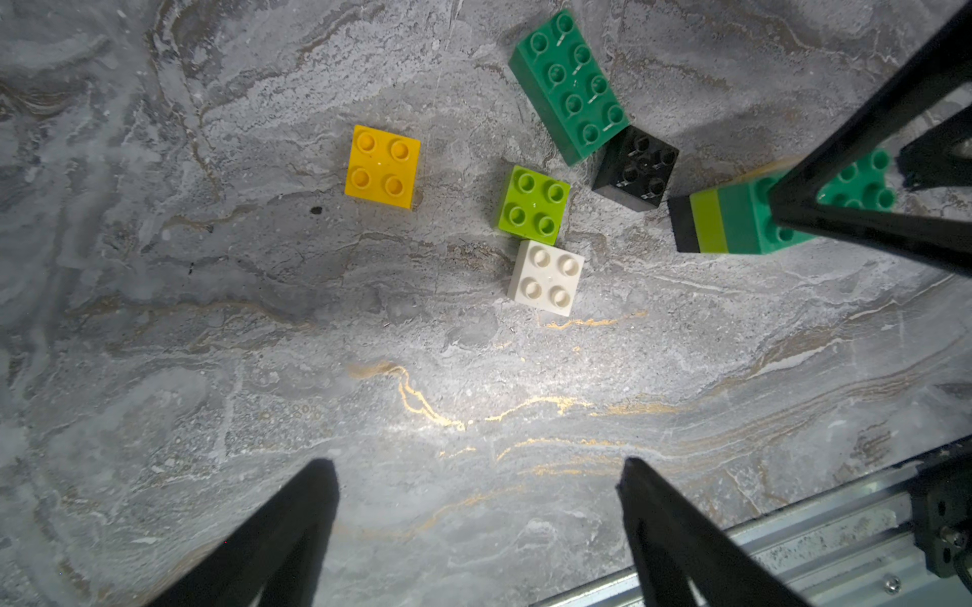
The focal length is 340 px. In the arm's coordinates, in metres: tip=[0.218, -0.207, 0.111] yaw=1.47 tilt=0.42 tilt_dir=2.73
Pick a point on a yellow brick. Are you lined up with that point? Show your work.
Yellow brick: at (383, 166)
Spot straight below the gripper: (454, 370)
Gap right in the image ≈ -0.035 m
Gap up in the image ≈ 0.101 m
Image right, in the arm's axes = (cos(yaw), sin(yaw)) = (cos(1.47), sin(1.47)) = (0.101, 0.995)
Image up, in the arm's axes = (-sin(yaw), cos(yaw)) = (-0.995, 0.101)
Move = gap right × image right + gap up × image up = -0.035 × (0.101, 0.995) + 0.101 × (-0.995, 0.101) = (-0.104, -0.025) m
Goal = tip + move = (0.218, -0.207) + (-0.104, -0.025) = (0.114, -0.232) m
Length of the move = √((-0.104)² + (-0.025)²) = 0.107 m
Lined up (within 0.02 m)? 0.107 ≥ 0.02, so no
